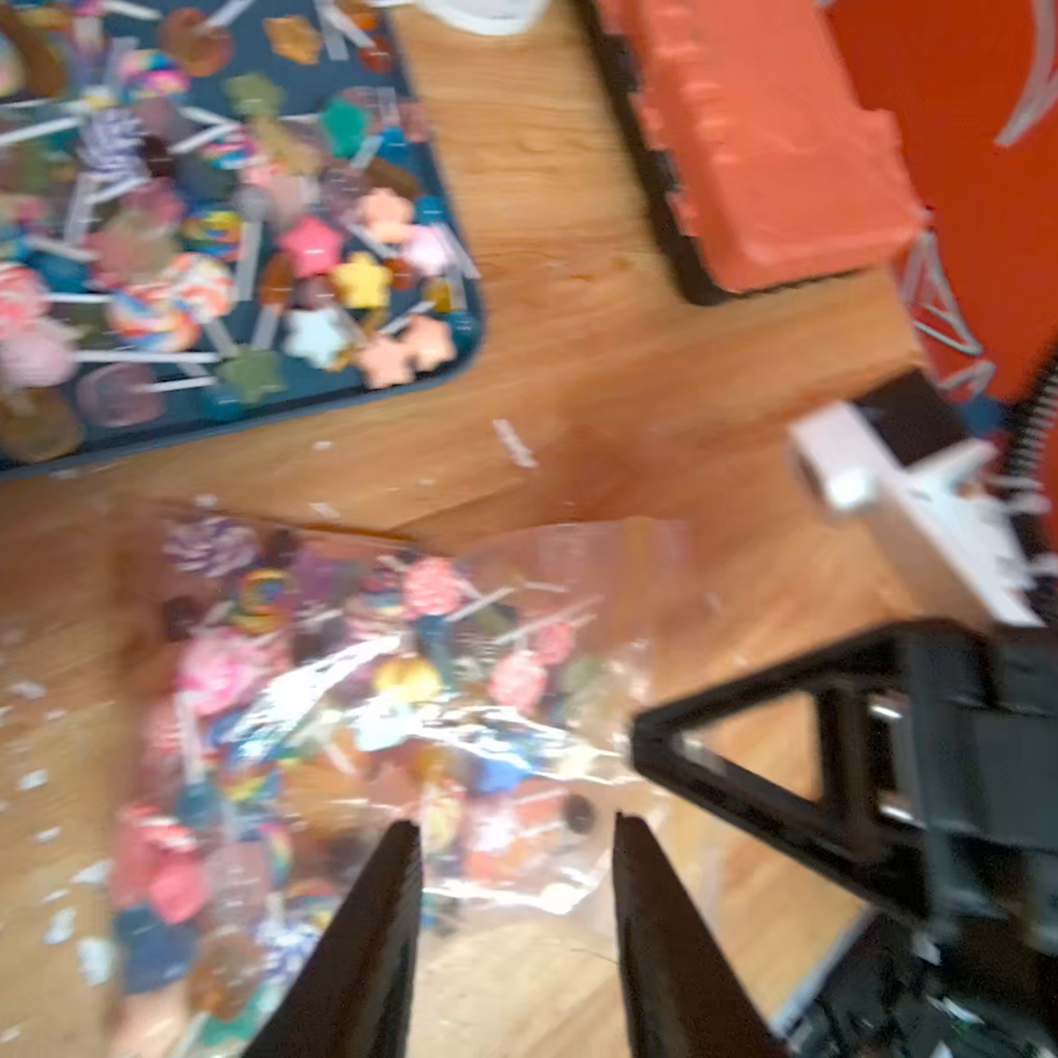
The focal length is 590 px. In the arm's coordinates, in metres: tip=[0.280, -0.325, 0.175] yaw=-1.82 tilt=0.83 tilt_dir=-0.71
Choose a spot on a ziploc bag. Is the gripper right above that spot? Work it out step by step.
Ziploc bag: pixel (368, 681)
Spot straight below the gripper: (345, 754)
Offset right in the image ≈ 0.006 m
Offset up in the image ≈ 0.023 m
Image right, in the arm's axes = (cos(yaw), sin(yaw)) = (cos(-1.82), sin(-1.82)) = (-0.247, -0.969)
Image up, in the arm's axes = (-sin(yaw), cos(yaw)) = (0.969, -0.247)
Move = offset right * image right + offset up * image up = 0.006 * (-0.247, -0.969) + 0.023 * (0.969, -0.247) = (0.021, -0.011) m
Target = tip + move = (0.280, -0.325) + (0.021, -0.011) = (0.301, -0.336) m
Distance to move = sqrt(0.021^2 + (-0.011)^2) = 0.024 m
Lined up (within 0.02 m)? 0.024 >= 0.02, so no
